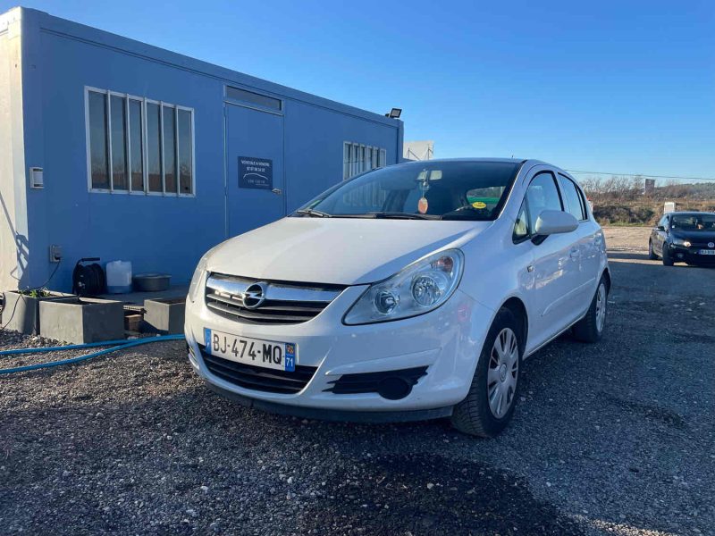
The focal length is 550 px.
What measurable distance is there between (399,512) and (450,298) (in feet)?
3.32

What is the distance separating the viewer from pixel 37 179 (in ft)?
19.6

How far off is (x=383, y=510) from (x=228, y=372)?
3.77ft

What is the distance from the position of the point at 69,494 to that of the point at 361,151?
373 inches

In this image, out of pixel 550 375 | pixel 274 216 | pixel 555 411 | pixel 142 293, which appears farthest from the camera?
pixel 274 216

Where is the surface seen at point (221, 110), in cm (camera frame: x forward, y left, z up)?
(805, 198, 230)

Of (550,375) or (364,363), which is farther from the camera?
(550,375)

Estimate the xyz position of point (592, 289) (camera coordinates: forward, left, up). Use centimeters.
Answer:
(516, -219, -20)

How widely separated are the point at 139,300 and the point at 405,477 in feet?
14.2

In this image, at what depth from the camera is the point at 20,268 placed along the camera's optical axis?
6113 mm

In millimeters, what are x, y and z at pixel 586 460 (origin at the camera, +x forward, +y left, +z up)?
(2965, -1229, -1032)

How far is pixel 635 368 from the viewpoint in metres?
4.71

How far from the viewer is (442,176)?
4164mm

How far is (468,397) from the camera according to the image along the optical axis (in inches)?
116

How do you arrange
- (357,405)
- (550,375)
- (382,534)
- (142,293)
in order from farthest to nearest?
(142,293)
(550,375)
(357,405)
(382,534)

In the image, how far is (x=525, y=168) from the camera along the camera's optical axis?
409 cm

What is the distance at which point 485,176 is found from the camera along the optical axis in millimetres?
4000

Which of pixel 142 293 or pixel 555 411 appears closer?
pixel 555 411

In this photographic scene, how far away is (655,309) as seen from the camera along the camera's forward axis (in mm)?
7656

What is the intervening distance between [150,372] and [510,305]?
2.76m

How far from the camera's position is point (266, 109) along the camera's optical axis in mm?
8758

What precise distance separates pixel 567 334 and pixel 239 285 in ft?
13.1

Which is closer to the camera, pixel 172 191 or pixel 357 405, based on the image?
pixel 357 405
